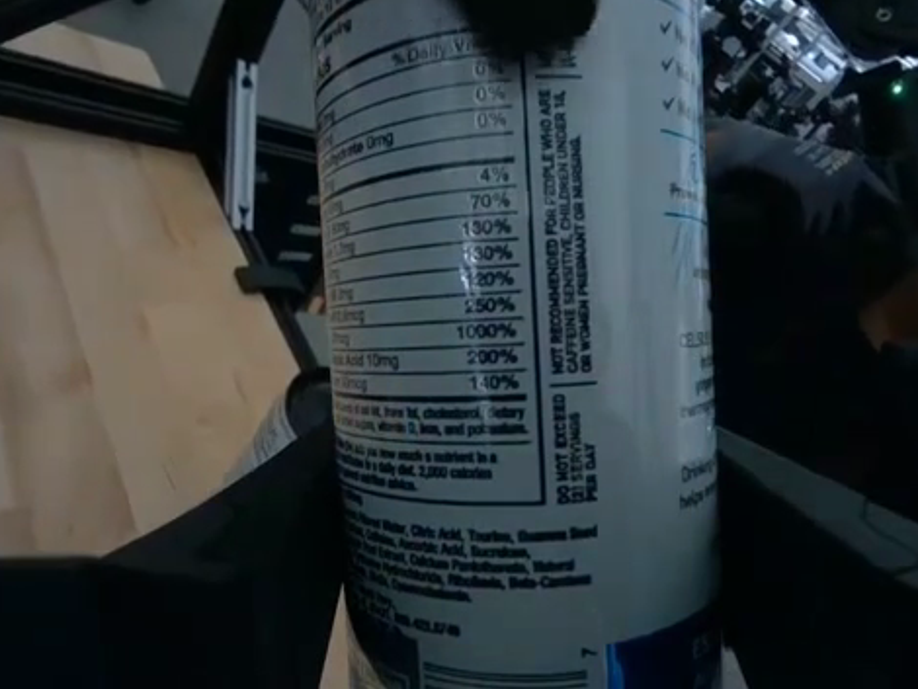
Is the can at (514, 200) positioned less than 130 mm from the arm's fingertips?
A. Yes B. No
A

